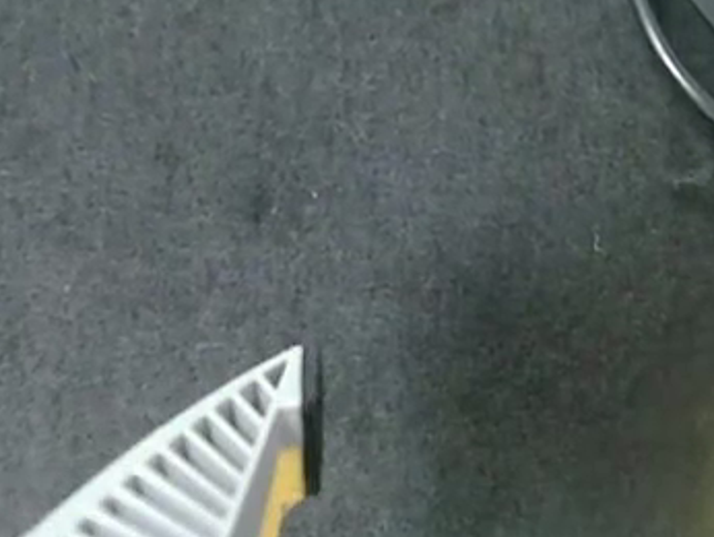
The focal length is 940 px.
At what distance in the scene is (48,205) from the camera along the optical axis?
0.527 feet

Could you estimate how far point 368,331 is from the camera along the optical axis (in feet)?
0.506

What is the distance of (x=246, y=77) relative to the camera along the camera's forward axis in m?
0.158

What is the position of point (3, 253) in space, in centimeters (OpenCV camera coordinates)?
(-6.0, -0.3, 16.1)

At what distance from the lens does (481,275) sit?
15.3 centimetres

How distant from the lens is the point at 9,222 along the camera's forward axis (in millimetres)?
161

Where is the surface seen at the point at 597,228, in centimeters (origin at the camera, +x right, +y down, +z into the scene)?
(3.9, -0.6, 15.1)

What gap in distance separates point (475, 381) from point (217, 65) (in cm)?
6.8

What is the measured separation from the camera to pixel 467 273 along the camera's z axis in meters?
0.153

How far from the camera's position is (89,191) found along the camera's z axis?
16.0 cm

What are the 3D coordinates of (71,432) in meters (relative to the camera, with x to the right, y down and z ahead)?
(-0.048, 0.027, 0.159)

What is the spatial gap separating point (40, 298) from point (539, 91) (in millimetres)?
91

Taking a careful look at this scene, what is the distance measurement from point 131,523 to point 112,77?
0.089m

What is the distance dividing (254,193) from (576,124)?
0.054 m

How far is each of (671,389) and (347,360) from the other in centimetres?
5.2

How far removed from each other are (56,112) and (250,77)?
0.034 m

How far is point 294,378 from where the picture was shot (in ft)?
0.387

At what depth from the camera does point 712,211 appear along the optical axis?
14.9 cm
